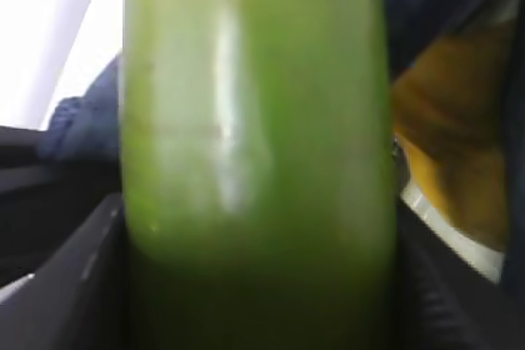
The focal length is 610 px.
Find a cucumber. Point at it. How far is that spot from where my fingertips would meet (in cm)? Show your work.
Where the fingertips would meet: at (252, 233), depth: about 12.1 cm
Cucumber: at (259, 189), depth: about 8.3 cm
Forward = object depth - fingertip depth = 8.3 - 12.1 = -3.8 cm
Right of the fingertips: about 0.1 cm
Down from the fingertips: about -1.4 cm
Total distance = sqrt(forward^2 + right^2 + down^2) = sqrt((-3.8)^2 + 0.1^2 + (-1.4)^2) = 4.1 cm
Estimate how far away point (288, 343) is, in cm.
8.6
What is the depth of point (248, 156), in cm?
8.3
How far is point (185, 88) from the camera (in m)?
0.086
